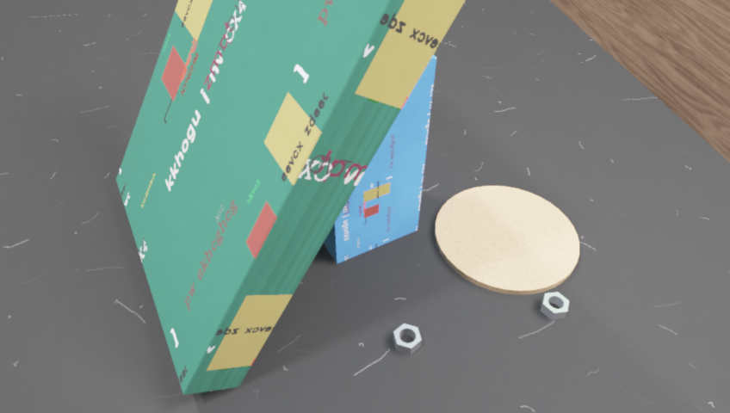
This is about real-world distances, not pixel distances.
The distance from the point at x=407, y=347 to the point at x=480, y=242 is 8.8cm.
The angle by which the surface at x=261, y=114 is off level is 57°.
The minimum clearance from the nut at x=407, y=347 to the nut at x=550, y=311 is 7.1cm.
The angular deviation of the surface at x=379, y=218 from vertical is 0°.
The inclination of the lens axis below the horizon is 44°.
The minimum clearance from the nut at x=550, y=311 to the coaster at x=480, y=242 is 0.5cm.
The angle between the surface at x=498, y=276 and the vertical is 90°.
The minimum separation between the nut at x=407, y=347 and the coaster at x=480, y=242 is 4.8cm.
